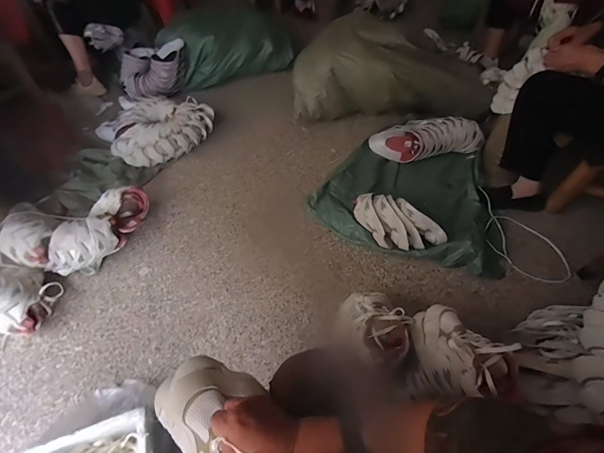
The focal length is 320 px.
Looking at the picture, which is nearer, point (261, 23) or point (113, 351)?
point (113, 351)

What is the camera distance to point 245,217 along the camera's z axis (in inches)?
49.53

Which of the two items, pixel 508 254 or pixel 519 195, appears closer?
pixel 508 254

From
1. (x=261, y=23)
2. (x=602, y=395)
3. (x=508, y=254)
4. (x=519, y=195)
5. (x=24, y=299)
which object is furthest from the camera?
(x=261, y=23)

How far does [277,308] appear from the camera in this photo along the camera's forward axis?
1.011 m

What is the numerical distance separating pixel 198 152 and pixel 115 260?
63.3 centimetres

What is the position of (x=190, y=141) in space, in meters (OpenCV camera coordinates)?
(-0.502, -0.381, 1.450)

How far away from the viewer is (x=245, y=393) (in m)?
0.475

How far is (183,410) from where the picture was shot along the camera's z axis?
43.6 centimetres

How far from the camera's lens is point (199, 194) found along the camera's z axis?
4.413 feet

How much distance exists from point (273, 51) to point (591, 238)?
1791mm

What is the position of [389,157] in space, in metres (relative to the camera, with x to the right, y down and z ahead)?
(0.393, -0.309, 1.454)

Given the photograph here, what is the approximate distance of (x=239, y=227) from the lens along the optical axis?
1.231m

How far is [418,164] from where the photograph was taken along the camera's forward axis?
1.380 meters

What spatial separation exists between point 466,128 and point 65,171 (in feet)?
5.600

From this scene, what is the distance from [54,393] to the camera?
2.875 ft

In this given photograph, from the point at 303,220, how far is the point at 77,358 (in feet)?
2.717

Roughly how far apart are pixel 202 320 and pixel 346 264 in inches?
19.61

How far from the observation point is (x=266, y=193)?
1330 mm

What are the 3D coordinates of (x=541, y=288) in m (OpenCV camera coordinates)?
(0.762, 0.197, 1.028)

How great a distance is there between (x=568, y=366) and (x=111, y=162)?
1647 millimetres

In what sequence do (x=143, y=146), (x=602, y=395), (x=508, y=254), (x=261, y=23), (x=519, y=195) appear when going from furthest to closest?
(x=261, y=23)
(x=143, y=146)
(x=519, y=195)
(x=508, y=254)
(x=602, y=395)

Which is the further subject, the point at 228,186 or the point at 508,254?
the point at 228,186
